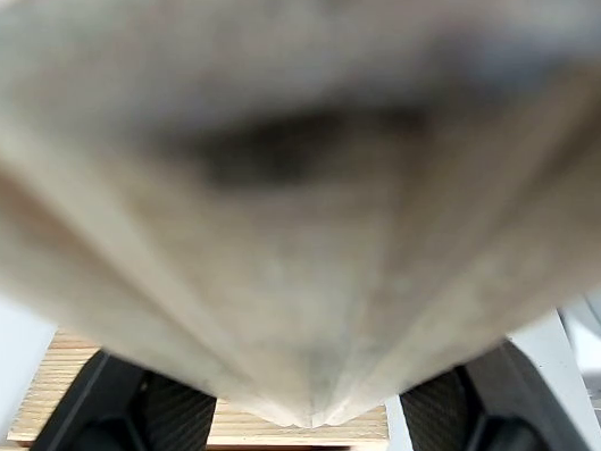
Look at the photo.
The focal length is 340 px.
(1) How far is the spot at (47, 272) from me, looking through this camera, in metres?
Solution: 0.060
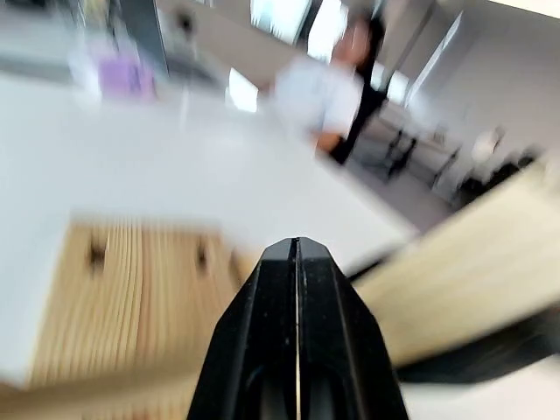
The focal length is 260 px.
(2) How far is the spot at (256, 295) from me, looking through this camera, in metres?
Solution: 0.065
